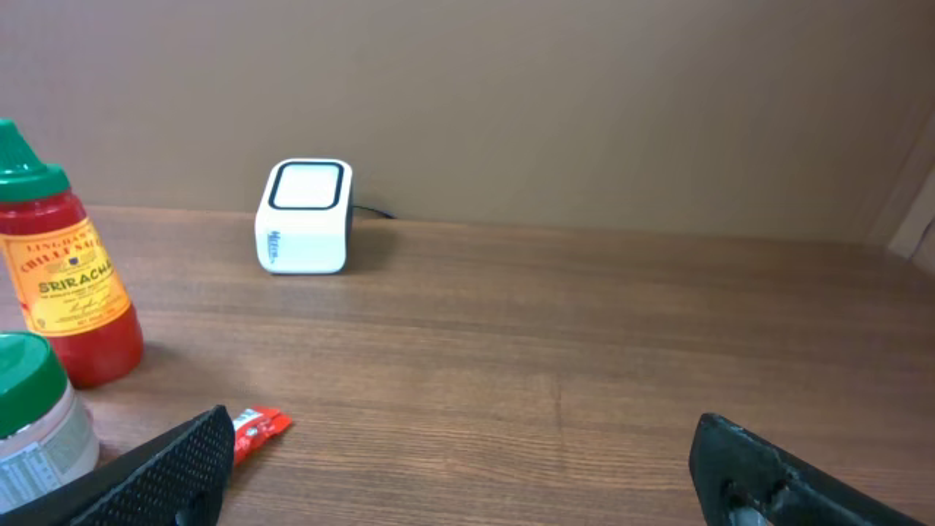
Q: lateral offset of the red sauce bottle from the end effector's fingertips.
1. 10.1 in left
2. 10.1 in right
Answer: 1. 10.1 in left
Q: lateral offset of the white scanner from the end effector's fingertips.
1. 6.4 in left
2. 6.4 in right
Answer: 1. 6.4 in left
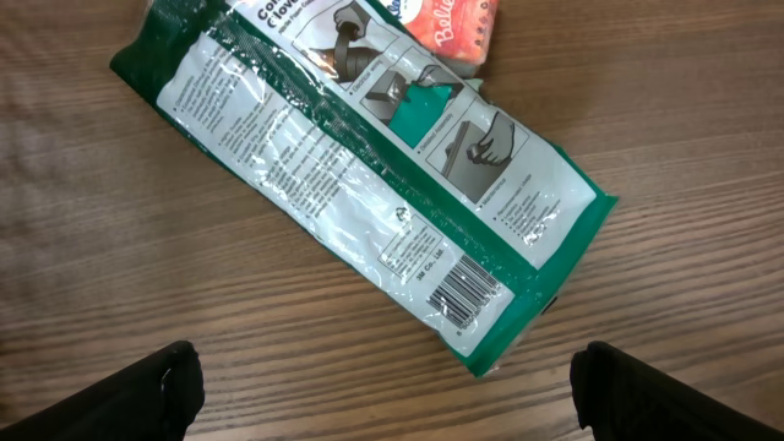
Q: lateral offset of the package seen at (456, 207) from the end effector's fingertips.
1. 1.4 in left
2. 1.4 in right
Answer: 2. 1.4 in right
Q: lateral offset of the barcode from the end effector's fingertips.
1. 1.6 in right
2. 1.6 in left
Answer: 1. 1.6 in right
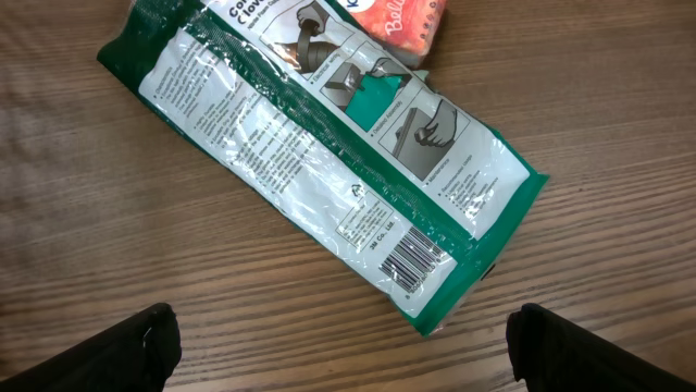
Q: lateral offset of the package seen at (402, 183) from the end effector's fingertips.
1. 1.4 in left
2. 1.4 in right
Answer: 2. 1.4 in right
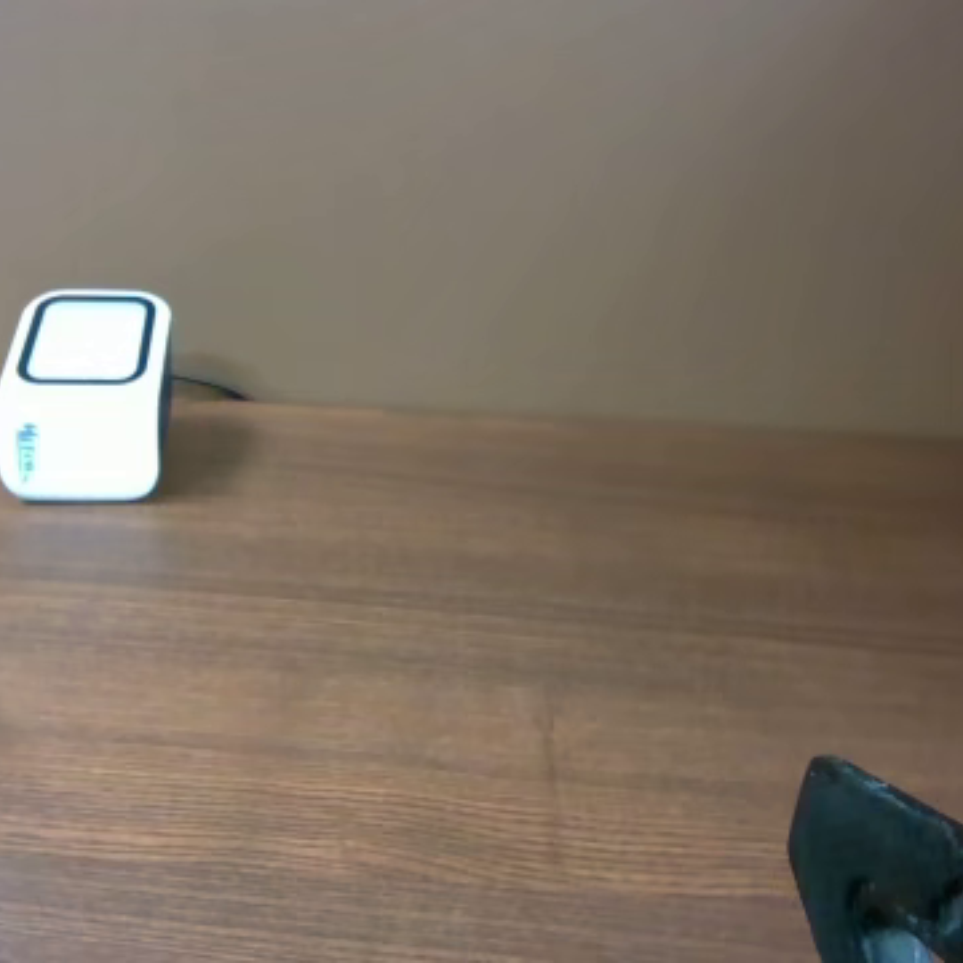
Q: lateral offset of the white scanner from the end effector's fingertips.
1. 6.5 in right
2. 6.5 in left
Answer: 2. 6.5 in left
